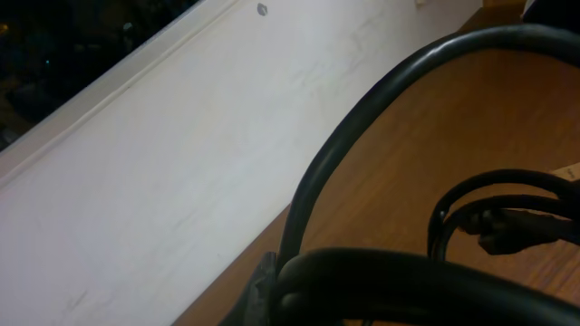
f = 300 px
Q1. Is point <542, 94> nearer to the camera than point <53, 198>, or the other way round? Tell me briefly.
A1. The closer one is point <53, 198>.

Q2. Less than 22 cm between the lens and the white wall panel at <136, 181>?
A2. no

Q3. How distant is the white wall panel at <136, 181> from point <60, 194>? (in cm) Tell me briefly.
A3. I'd say 9.6 cm.

Q4. At what distance from the camera does point <315, 138> appear? (in cm) Tell me briefly.
A4. That's 61.4 cm.

Q5. Could you estimate how far point <75, 127> is from the camera? (in cm) Tell me briefly.
A5. That's 40.0 cm.

